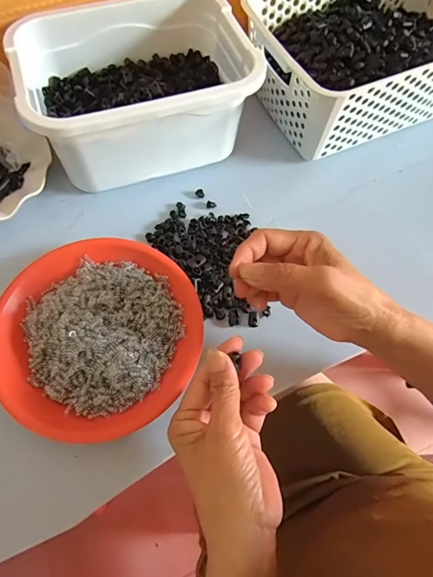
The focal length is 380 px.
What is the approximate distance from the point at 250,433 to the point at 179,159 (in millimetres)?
319

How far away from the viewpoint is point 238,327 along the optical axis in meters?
0.389

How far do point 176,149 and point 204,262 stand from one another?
0.141 m

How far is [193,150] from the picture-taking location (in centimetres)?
45.0

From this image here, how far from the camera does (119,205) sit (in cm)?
44.2

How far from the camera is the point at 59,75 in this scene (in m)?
0.450

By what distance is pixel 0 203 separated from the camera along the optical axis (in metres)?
0.422

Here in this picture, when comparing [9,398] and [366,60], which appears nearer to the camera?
[9,398]

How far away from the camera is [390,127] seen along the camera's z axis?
482mm

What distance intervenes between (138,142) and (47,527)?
0.368 metres

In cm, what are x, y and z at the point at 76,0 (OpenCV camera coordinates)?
(-15.8, -32.6, 41.3)

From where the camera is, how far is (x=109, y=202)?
0.441 m

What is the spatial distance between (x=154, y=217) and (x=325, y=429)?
0.334 m

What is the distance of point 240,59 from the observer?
0.414 meters

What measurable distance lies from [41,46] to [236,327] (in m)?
0.382

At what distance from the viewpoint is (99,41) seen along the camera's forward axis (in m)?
0.441

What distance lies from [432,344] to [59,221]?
1.276ft

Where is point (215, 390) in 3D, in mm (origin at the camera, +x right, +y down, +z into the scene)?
(-1, 73, 272)

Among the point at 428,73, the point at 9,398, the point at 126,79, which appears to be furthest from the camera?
the point at 126,79

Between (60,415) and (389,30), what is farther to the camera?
(389,30)

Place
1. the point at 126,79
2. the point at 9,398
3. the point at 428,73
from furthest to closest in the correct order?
the point at 126,79 > the point at 428,73 > the point at 9,398

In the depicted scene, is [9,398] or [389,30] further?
[389,30]

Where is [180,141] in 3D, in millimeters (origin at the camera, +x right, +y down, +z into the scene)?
(-41, -169, 427)
